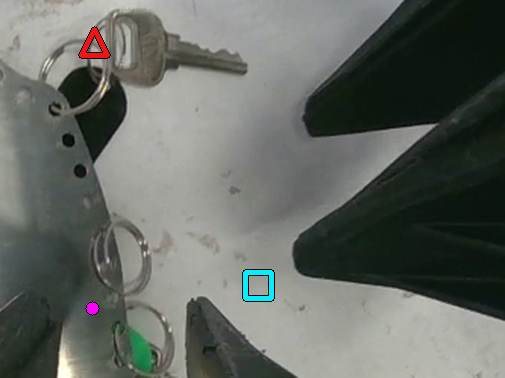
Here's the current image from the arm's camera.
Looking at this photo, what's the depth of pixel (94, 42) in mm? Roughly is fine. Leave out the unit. 200
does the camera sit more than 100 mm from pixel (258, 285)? Yes.
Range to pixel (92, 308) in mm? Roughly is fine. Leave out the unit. 187
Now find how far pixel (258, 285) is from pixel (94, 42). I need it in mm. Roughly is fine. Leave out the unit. 98
